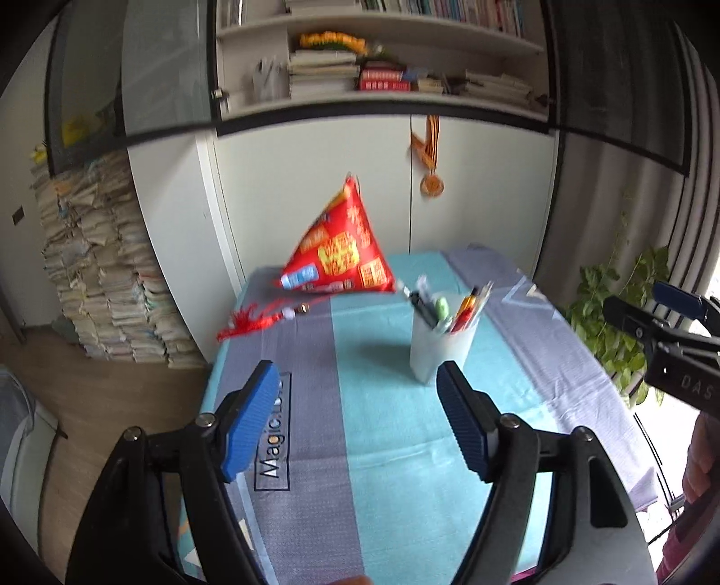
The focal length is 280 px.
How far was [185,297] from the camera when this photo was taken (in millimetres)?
743

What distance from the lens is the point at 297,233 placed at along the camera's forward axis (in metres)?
0.74

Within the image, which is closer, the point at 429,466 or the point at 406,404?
the point at 429,466

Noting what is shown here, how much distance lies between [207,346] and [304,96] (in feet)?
2.82

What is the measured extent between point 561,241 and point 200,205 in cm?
116.8

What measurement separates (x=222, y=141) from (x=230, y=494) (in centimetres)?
73.3

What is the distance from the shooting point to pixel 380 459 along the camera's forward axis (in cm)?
24.7

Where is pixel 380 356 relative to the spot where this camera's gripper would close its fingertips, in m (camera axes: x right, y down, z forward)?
(0.025, 0.049, 0.239)

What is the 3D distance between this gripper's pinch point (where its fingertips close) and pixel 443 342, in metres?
0.17

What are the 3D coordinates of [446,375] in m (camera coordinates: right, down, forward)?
(0.033, 0.031, 0.100)

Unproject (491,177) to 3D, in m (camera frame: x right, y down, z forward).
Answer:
(0.387, -0.350, 0.708)

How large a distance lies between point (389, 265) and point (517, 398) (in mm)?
361

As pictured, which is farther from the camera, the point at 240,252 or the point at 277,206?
the point at 240,252

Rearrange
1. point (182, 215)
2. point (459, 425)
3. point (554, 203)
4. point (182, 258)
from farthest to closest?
point (554, 203) > point (182, 258) > point (182, 215) > point (459, 425)

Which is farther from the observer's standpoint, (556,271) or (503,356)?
(556,271)

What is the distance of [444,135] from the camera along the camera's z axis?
63.0 cm

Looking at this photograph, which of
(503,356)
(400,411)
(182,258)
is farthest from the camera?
(182,258)

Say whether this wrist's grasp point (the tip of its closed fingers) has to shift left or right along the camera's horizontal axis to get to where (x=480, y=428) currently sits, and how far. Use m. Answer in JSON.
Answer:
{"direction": "right", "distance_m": 0.036}

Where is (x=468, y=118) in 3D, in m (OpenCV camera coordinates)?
(0.299, -0.491, 0.614)

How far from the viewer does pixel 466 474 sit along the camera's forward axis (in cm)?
22.2

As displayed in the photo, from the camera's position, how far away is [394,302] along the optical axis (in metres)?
0.46

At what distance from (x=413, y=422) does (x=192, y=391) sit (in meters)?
0.99

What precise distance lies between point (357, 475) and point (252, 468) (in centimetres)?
11.1

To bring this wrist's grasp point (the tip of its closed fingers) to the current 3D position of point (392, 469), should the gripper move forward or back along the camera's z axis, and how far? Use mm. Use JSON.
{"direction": "forward", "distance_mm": 107}

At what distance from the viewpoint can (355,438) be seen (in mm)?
270

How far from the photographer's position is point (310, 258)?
0.41 meters

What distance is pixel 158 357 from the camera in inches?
38.80
